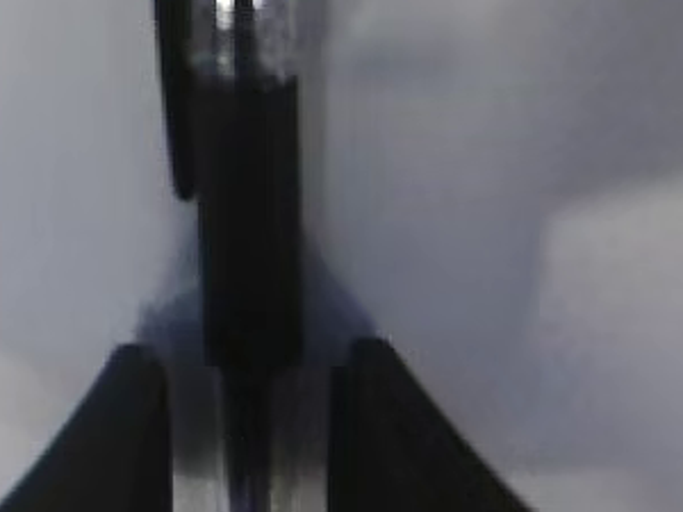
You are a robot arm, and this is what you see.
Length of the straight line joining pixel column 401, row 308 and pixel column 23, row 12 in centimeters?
4.9

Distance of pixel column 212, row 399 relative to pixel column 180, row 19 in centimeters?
4.5

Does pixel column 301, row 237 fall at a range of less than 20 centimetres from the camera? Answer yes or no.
Yes

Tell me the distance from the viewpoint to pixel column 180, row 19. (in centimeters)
9.8

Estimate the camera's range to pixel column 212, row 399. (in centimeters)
12.4

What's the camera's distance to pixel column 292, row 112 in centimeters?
10.4

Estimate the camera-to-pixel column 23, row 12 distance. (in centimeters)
10.4

